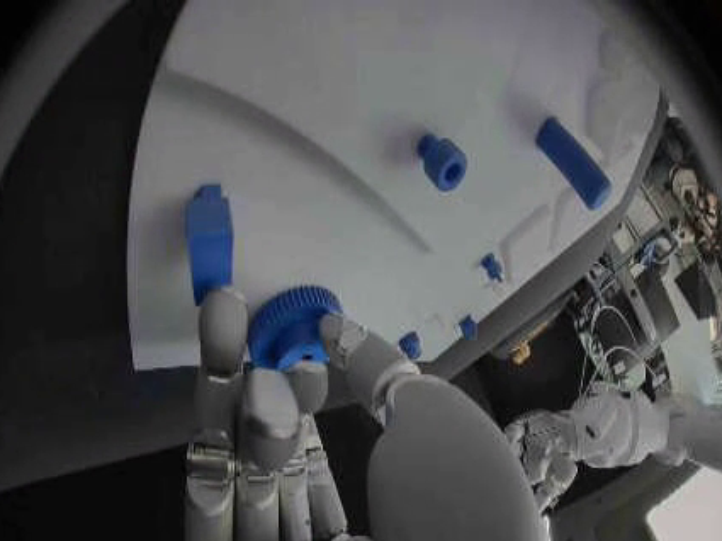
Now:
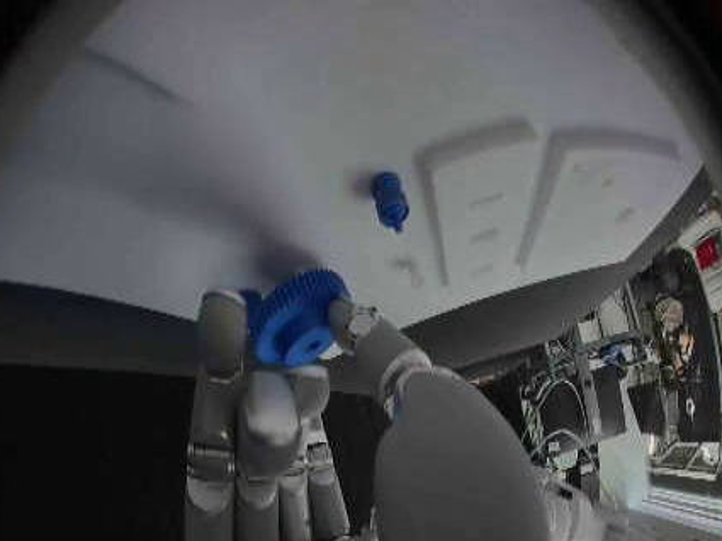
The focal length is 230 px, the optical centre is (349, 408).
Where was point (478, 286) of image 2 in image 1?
[528, 273]
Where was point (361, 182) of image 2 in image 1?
[477, 260]
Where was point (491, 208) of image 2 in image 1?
[533, 241]
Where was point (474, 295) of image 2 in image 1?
[526, 278]
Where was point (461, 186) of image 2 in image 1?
[519, 243]
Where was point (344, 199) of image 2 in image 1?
[469, 270]
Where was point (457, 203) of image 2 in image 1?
[518, 249]
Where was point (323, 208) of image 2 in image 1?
[460, 277]
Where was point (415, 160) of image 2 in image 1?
[500, 242]
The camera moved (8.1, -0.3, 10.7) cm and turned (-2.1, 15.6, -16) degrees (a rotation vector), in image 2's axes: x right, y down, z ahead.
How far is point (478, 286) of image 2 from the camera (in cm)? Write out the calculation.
In image 1: (528, 273)
Lens distortion: too large to triangulate
Depth by eye ~ 17.5 cm
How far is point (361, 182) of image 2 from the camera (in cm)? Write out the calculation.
In image 1: (477, 260)
Lens distortion: too large to triangulate
Depth by eye ~ 7.9 cm
